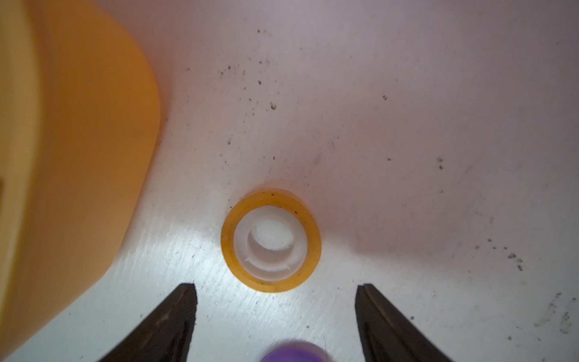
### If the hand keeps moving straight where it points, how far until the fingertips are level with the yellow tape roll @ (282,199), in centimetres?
3.0 centimetres.

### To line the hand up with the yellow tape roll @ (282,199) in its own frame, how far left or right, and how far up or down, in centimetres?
Left by 0.1 centimetres and up by 3.1 centimetres.

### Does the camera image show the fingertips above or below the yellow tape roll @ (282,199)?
Below.

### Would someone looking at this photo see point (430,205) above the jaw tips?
Yes.

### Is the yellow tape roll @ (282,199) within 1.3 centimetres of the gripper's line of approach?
No.

